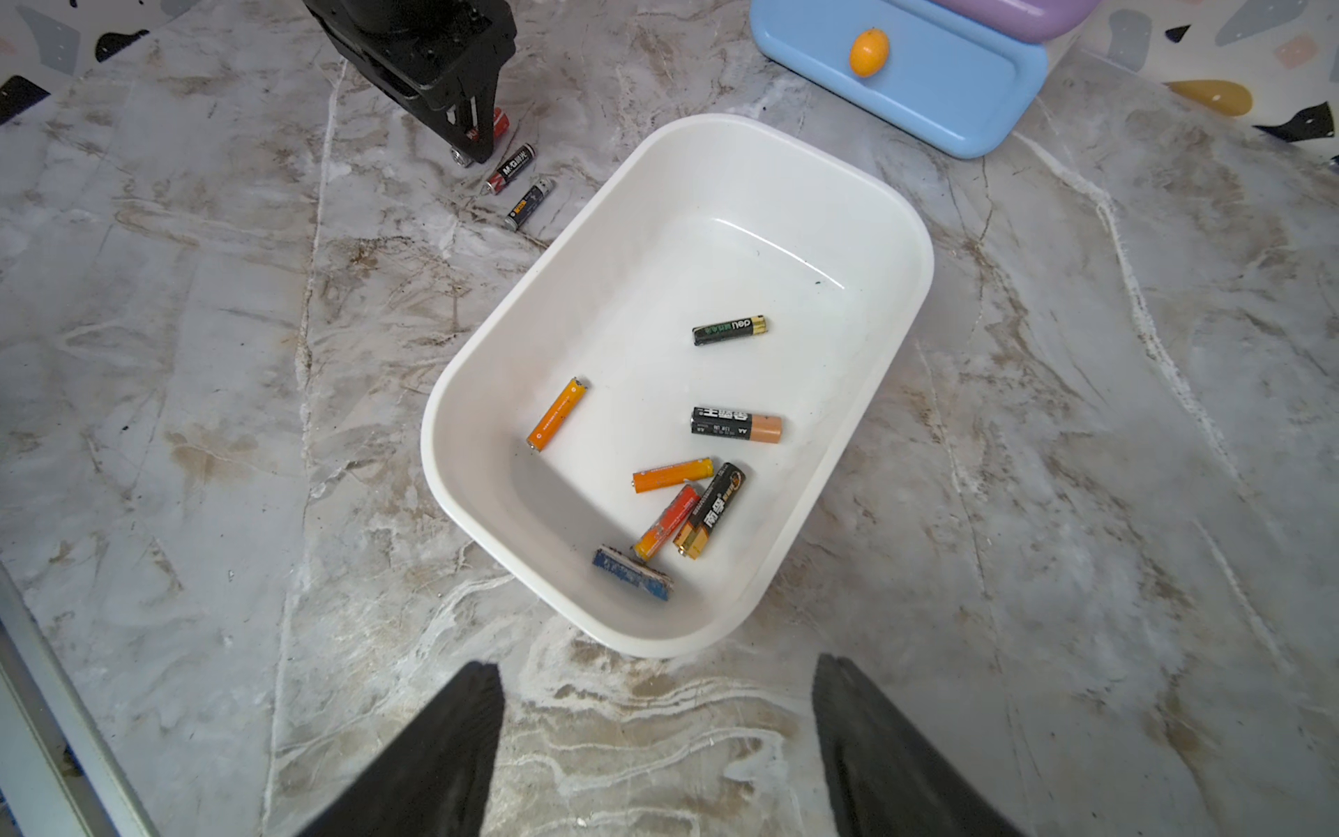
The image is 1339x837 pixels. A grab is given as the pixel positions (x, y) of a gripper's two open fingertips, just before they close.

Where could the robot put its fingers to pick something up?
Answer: [[797, 402], [877, 458]]

